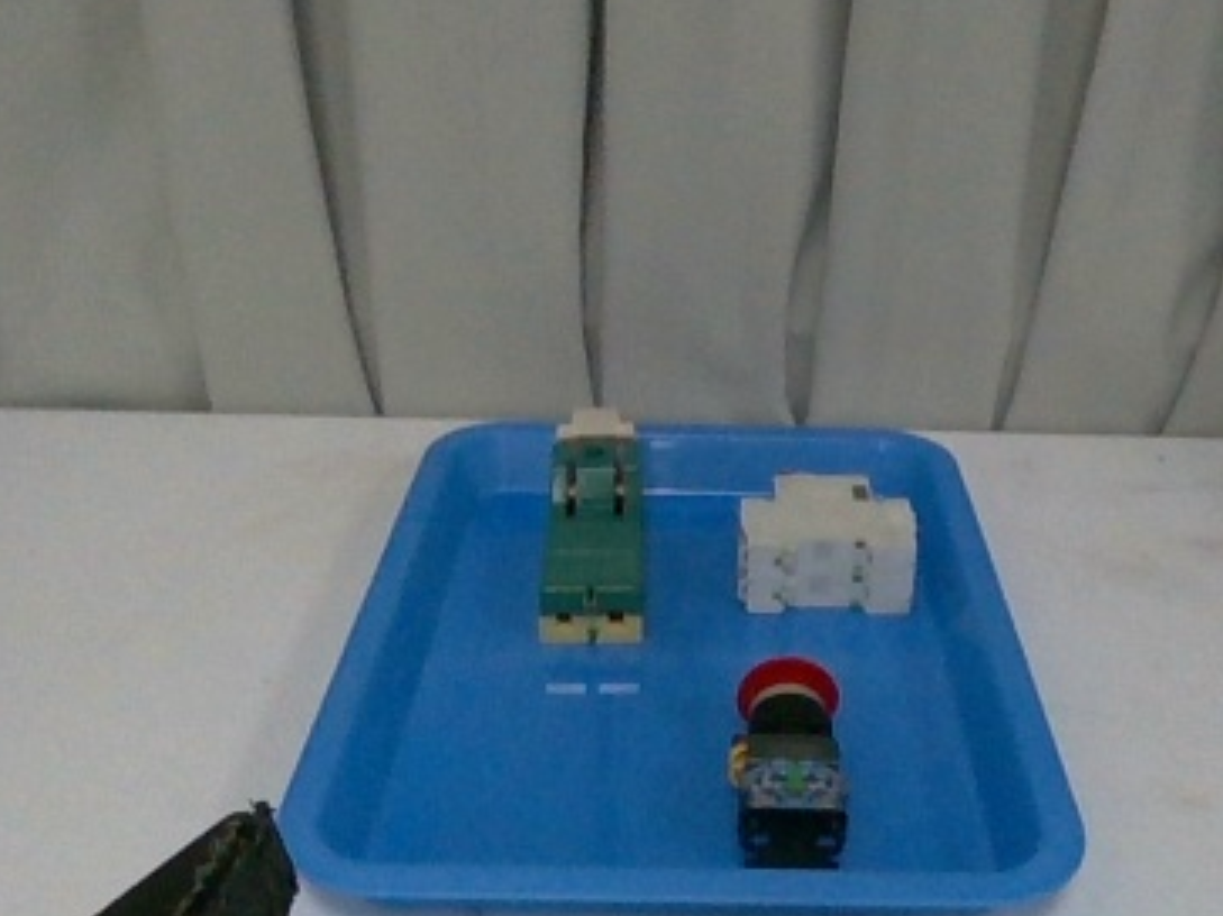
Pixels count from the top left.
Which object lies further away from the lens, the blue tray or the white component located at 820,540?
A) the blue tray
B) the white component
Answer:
B
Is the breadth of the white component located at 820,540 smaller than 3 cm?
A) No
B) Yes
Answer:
A
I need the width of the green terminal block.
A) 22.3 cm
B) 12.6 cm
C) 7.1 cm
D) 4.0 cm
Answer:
D
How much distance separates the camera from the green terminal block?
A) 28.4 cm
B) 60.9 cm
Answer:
B
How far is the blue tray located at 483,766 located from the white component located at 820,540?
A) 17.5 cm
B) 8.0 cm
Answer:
A
